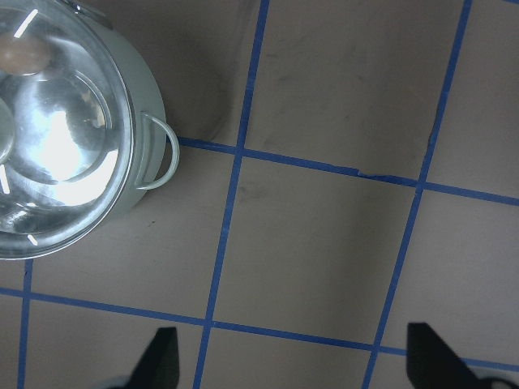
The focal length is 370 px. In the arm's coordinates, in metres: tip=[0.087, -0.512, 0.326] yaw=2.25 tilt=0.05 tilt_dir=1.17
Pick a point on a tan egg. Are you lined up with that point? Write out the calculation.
Tan egg: pixel (24, 54)
Spot straight below the gripper: (265, 205)
Gap right in the image ≈ -0.244 m
Gap up in the image ≈ 0.171 m
Image right, in the arm's axes = (cos(yaw), sin(yaw)) = (cos(2.25), sin(2.25)) = (-0.628, 0.778)
Image up, in the arm's axes = (-sin(yaw), cos(yaw)) = (-0.778, -0.628)
Move = gap right × image right + gap up × image up = -0.244 × (-0.628, 0.778) + 0.171 × (-0.778, -0.628) = (0.020, -0.297) m
Goal = tip + move = (0.087, -0.512) + (0.020, -0.297) = (0.107, -0.809) m
Length of the move = √(0.020² + (-0.297)²) = 0.298 m
Lined up (within 0.02 m)? 0.298 ≥ 0.02, so no
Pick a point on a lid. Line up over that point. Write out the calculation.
Lid: pixel (67, 131)
Spot straight below the gripper: (265, 205)
Gap right in the image ≈ -0.218 m
Gap up in the image ≈ 0.093 m
Image right, in the arm's axes = (cos(yaw), sin(yaw)) = (cos(2.25), sin(2.25)) = (-0.628, 0.778)
Image up, in the arm's axes = (-sin(yaw), cos(yaw)) = (-0.778, -0.628)
Move = gap right × image right + gap up × image up = -0.218 × (-0.628, 0.778) + 0.093 × (-0.778, -0.628) = (0.065, -0.228) m
Goal = tip + move = (0.087, -0.512) + (0.065, -0.228) = (0.152, -0.740) m
Length of the move = √(0.065² + (-0.228)²) = 0.237 m
Lined up to begin with (within 0.02 m)? 0.237 ≥ 0.02, so no
